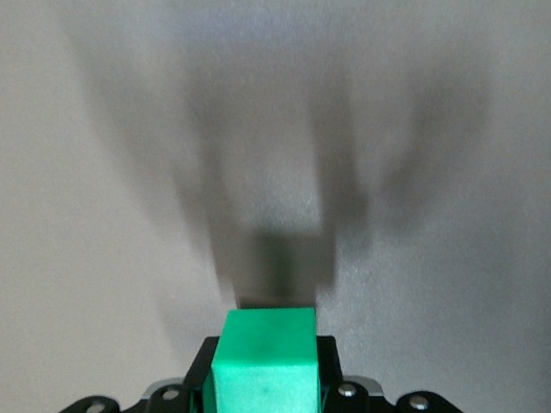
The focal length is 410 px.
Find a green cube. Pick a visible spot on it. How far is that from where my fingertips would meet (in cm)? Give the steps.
Where the fingertips would meet: pixel (269, 356), depth ≈ 16.4 cm
Green cube: pixel (269, 392), depth ≈ 12.6 cm
Ahead = object depth - fingertip depth = 12.6 - 16.4 = -3.8 cm
Right of the fingertips ≈ 0.2 cm
Down from the fingertips ≈ -0.2 cm
Straight-line distance = √(ahead² + right² + down²) = √((-3.8)² + 0.2² + (-0.2)²) = 3.8 cm
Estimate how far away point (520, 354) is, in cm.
18.1
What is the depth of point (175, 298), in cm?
17.6
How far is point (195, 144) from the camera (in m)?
0.150
